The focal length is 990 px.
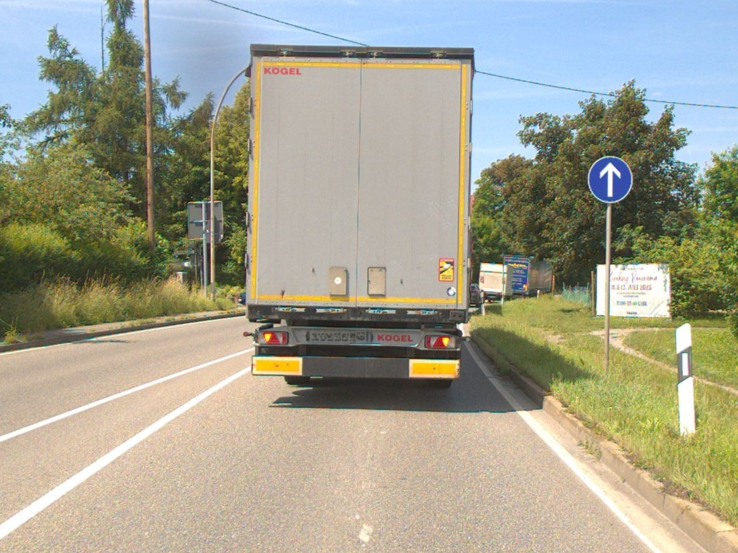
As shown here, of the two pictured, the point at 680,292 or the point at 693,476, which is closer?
the point at 693,476

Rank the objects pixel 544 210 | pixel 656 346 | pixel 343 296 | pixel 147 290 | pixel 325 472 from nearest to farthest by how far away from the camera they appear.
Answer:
1. pixel 325 472
2. pixel 343 296
3. pixel 656 346
4. pixel 147 290
5. pixel 544 210

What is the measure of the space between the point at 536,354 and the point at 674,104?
23947mm

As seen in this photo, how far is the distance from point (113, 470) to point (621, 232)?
32.4 metres

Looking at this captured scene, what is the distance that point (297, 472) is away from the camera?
25.3 feet

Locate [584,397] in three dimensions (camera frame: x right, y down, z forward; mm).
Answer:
(2349, 1257, 10675)

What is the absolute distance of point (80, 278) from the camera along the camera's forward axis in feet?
94.3

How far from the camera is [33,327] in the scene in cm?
2276

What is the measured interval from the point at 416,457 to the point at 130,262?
26666 mm

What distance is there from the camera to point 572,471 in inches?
310

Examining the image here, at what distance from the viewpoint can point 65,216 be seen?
28.0 metres

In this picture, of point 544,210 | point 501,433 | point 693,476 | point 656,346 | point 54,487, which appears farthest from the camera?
point 544,210

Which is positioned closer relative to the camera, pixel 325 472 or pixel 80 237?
pixel 325 472

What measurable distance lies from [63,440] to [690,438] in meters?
5.48

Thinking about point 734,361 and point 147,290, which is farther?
point 147,290

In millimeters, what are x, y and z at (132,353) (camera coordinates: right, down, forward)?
(-4479, 1389, 18787)

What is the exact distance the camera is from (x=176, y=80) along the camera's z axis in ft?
149

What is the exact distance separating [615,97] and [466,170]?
28.8 m

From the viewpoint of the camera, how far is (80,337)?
21.7 meters

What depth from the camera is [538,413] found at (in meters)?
11.2

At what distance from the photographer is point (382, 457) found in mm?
8316

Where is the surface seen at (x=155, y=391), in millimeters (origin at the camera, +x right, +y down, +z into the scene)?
(-2741, 1410, 12757)

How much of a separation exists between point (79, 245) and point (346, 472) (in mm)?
23310
